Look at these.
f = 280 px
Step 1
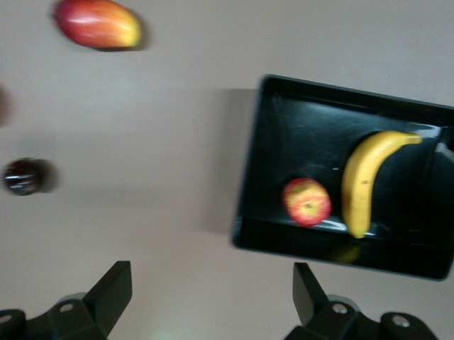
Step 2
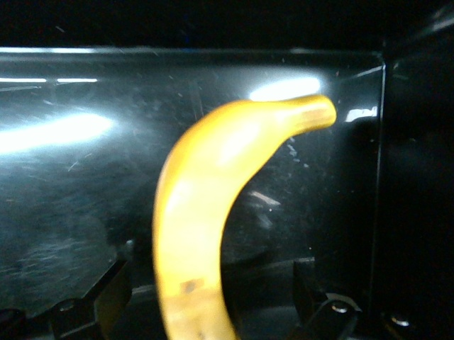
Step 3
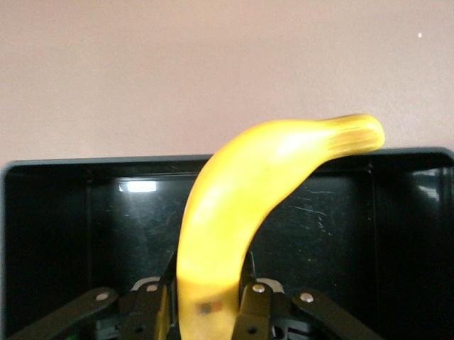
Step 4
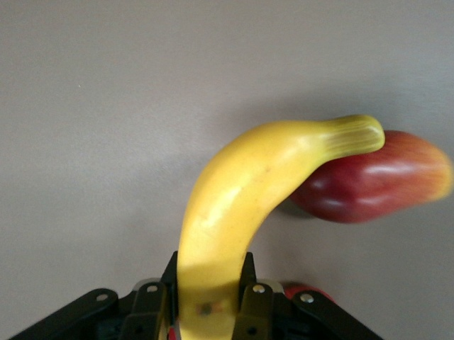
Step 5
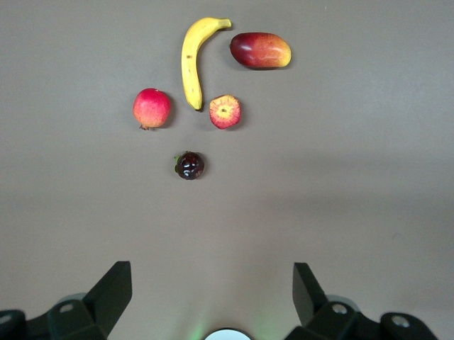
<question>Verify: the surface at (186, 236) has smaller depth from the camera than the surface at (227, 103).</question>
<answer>no</answer>
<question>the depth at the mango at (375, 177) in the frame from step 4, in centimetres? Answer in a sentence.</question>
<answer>The depth is 18.5 cm.</answer>
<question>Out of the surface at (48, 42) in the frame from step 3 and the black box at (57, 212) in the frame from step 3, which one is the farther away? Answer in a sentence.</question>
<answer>My answer is the surface at (48, 42) in the frame from step 3.</answer>
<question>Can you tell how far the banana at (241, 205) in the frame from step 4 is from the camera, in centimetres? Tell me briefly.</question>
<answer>Somewhere near 12.3 cm.</answer>
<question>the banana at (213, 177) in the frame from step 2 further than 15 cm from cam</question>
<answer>no</answer>
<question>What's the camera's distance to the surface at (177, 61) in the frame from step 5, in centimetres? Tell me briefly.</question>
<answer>Looks like 58.6 cm.</answer>
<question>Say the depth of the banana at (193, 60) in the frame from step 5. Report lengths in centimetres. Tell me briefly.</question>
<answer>Estimated at 55.2 cm.</answer>
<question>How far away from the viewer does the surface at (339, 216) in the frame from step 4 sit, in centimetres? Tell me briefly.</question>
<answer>Somewhere near 19.9 cm.</answer>
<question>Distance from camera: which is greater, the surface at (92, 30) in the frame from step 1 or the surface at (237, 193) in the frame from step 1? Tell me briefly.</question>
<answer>Farther: the surface at (237, 193) in the frame from step 1</answer>
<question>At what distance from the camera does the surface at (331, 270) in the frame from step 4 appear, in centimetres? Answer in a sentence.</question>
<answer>The camera is 25.4 cm from the surface at (331, 270) in the frame from step 4.</answer>
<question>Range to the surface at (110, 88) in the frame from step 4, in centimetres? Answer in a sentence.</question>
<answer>It's roughly 24.5 cm from the lens.</answer>
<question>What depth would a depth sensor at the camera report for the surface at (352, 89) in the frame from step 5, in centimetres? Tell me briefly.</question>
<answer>Close to 58.1 cm.</answer>
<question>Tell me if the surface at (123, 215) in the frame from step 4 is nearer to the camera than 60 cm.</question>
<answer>yes</answer>
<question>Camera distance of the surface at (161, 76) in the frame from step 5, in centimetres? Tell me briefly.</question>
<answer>Looks like 59.2 cm.</answer>
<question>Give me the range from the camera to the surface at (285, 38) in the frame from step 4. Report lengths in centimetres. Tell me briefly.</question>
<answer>Approximately 22.9 cm.</answer>
